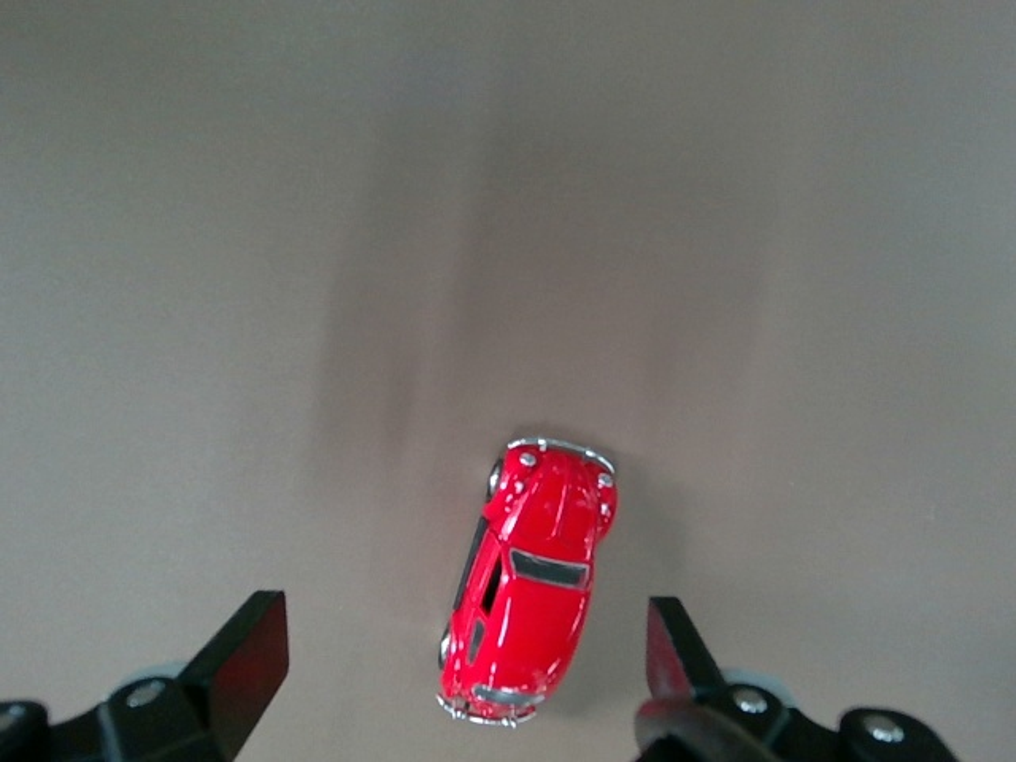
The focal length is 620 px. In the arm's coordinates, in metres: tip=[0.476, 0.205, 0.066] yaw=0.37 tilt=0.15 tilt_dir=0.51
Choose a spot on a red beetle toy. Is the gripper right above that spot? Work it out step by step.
Red beetle toy: pixel (527, 581)
Spot straight below the gripper: (456, 530)
Offset right in the picture ≈ 0.021 m
Offset up in the picture ≈ -0.007 m
Picture right, in the arm's axes = (cos(yaw), sin(yaw)) = (cos(0.37), sin(0.37)) = (0.932, 0.362)
Picture up, in the arm's axes = (-sin(yaw), cos(yaw)) = (-0.362, 0.932)
Move = offset right × picture right + offset up × picture up = 0.021 × (0.932, 0.362) + (-0.007) × (-0.362, 0.932) = (0.022, 0.001) m
New position = tip + move = (0.476, 0.205) + (0.022, 0.001) = (0.498, 0.206) m
Distance to move = √(0.022² + 0.001²) = 0.022 m
Lined up (within 0.02 m)? 0.022 ≥ 0.02, so no
